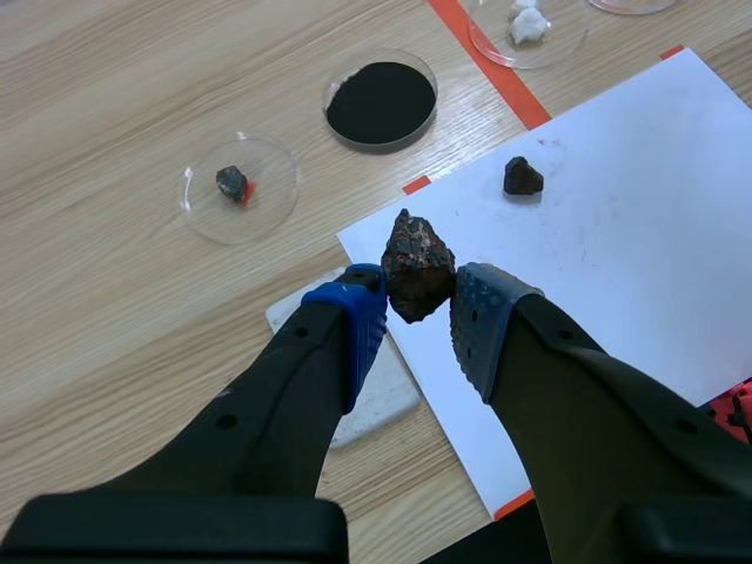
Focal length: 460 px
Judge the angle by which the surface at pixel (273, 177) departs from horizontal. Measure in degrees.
0
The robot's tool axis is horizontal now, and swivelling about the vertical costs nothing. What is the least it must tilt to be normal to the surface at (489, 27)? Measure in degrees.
90
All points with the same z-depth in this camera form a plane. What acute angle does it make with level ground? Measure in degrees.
20
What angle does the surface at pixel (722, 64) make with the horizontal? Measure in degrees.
0
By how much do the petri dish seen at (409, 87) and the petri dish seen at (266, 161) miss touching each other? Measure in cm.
3.4
